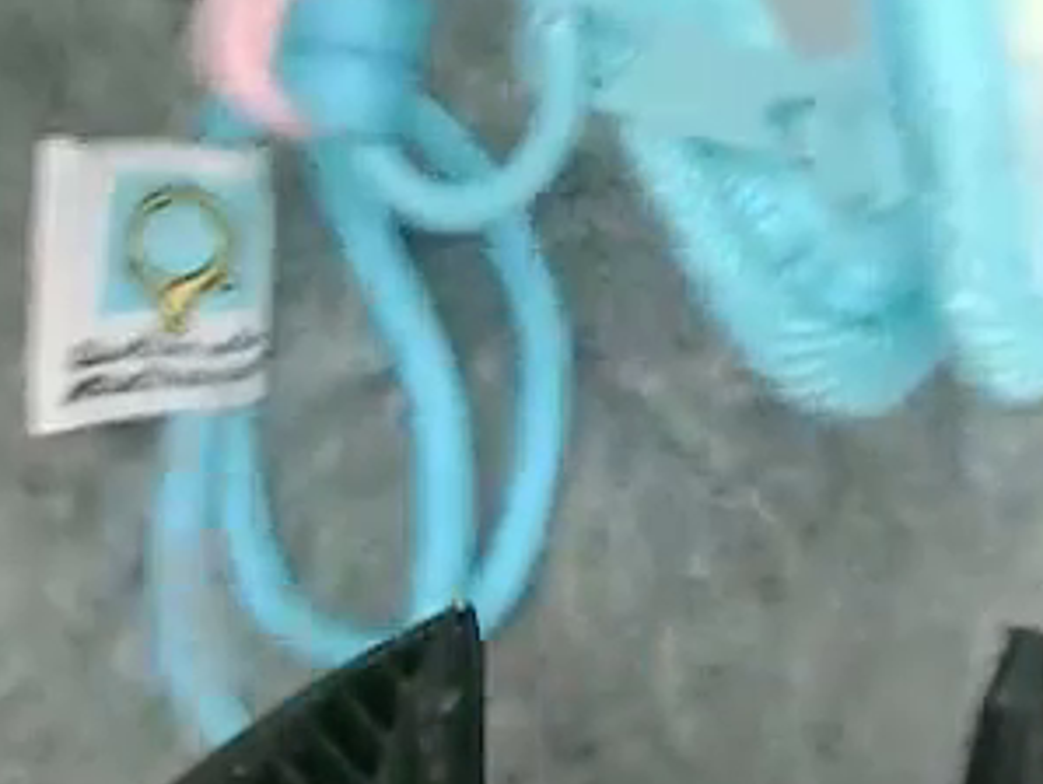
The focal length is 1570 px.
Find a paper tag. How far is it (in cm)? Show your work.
Pixel: (152, 232)
Opposite edges: (145, 418), (155, 142)
Size in pixels = sqrt((155 - 145)^2 + (418 - 142)^2) = 276 px
True size: about 3.1 cm
Distance = focal length * true size / size in pixels = 1570 * 3.1 / 276 = 17.6 cm
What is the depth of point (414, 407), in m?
0.188
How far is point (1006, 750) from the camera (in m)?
0.117
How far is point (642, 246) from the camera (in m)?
0.202
